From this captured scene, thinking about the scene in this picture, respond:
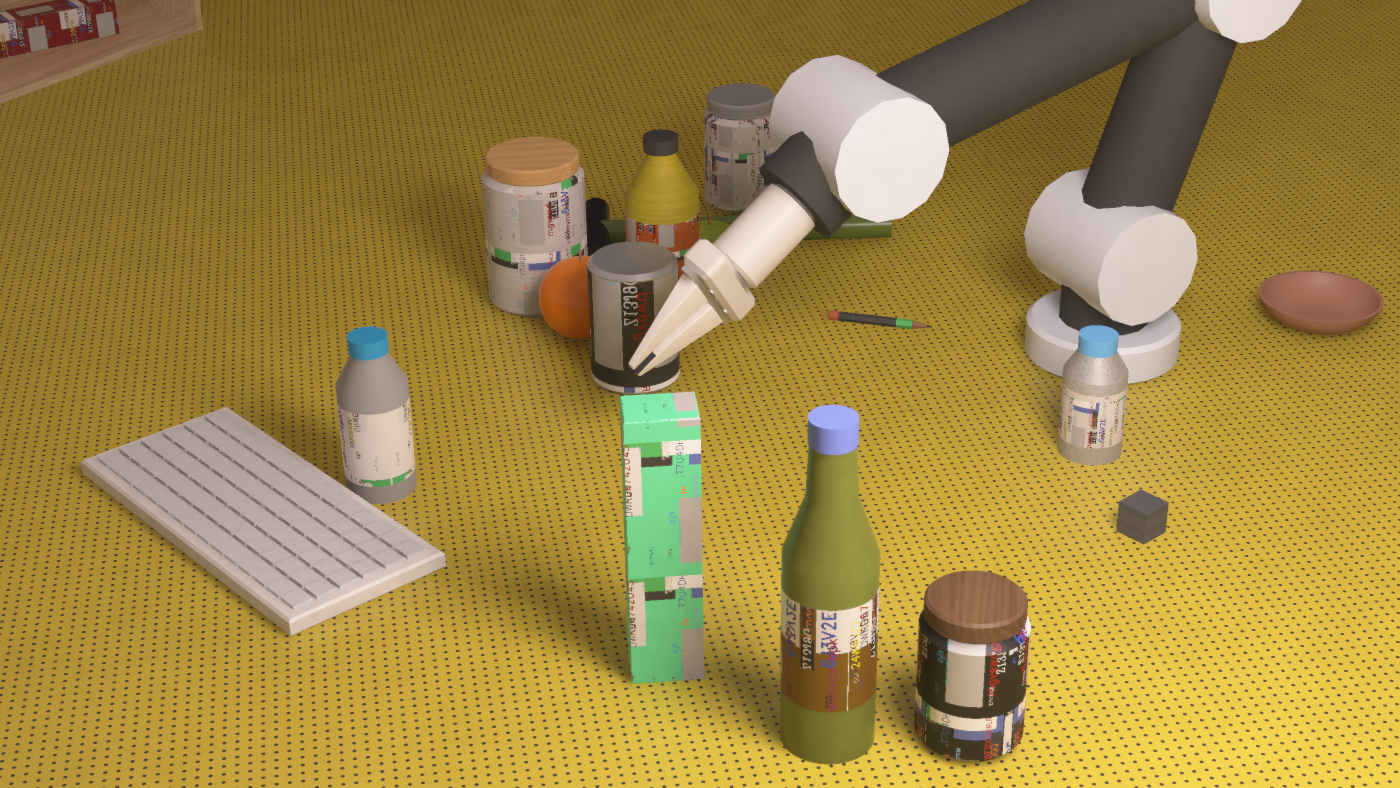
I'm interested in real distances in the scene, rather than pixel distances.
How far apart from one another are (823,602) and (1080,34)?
0.580 meters

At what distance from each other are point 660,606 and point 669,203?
525 mm

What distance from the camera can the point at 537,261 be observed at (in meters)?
1.879

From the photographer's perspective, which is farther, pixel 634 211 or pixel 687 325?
pixel 634 211

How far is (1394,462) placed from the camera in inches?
65.68

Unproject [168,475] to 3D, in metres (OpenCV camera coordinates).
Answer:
(-0.404, 0.062, 1.640)

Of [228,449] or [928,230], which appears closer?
[228,449]

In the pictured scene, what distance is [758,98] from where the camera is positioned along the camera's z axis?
2073 mm

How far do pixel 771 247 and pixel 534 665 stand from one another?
1.246 ft

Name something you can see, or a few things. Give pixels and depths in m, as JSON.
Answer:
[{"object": "bottle", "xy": [1093, 399], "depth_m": 1.643}, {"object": "jar", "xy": [972, 666], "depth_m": 1.306}]

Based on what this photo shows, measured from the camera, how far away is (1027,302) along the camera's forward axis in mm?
1927

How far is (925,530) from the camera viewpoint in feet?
5.213

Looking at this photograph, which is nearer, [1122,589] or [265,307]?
[1122,589]

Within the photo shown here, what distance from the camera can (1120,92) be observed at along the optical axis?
1747 mm

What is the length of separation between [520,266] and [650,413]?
0.570 metres

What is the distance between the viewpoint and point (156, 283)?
6.511 ft

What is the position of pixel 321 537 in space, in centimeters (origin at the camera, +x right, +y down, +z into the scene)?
(-27.4, 10.4, 155.8)

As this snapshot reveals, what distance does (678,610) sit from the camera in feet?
4.591
